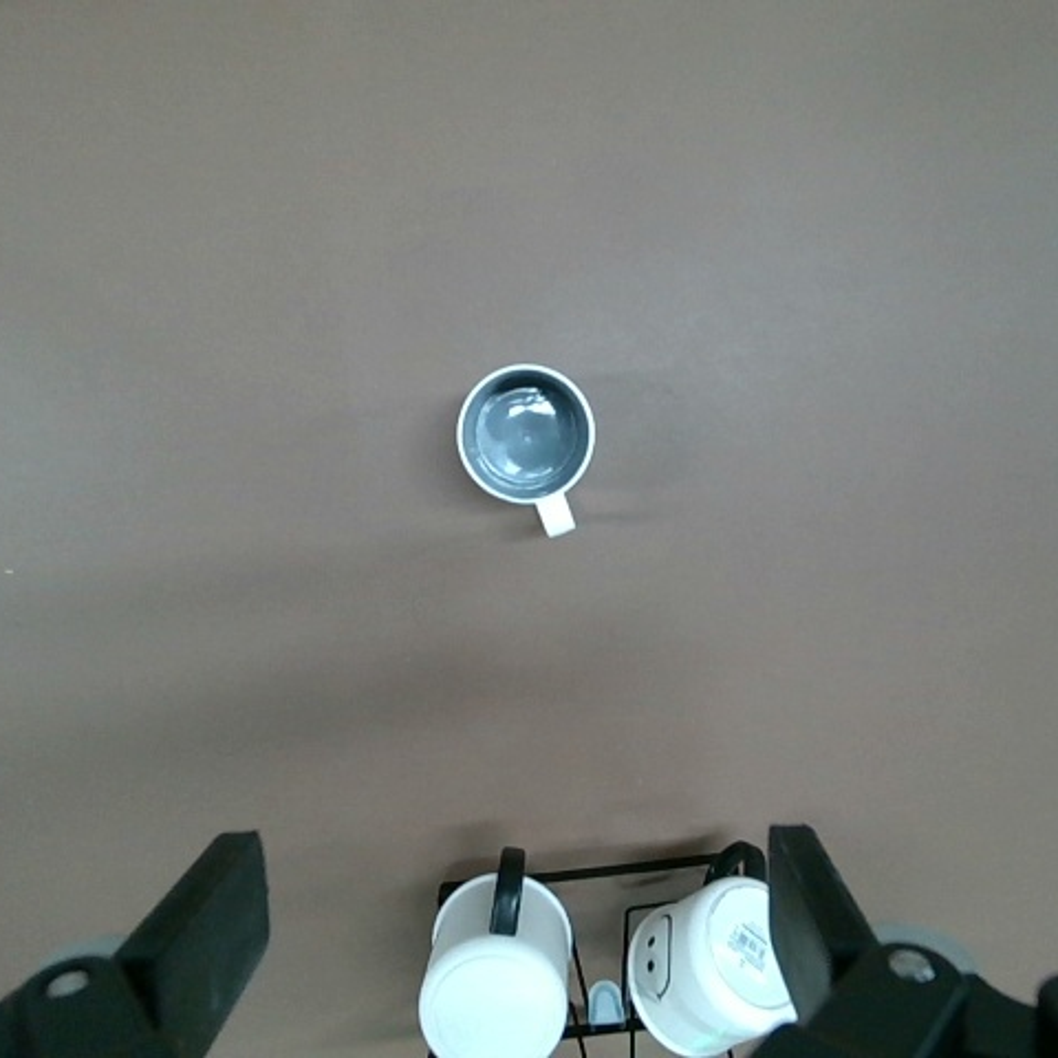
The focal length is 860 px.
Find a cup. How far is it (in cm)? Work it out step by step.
Position in the image: (492, 1001)
Edges: (433, 950), (568, 959)
Apparent span = sqrt((568 - 433)^2 + (959 - 950)^2) = 135 px
Real span: about 8.4 cm
Distance from the camera = focal length * real span / apparent span = 860 * 8.4 / 135 = 53.5 cm
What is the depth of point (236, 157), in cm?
57.7
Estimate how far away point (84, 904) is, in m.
0.64
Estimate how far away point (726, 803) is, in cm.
64.8
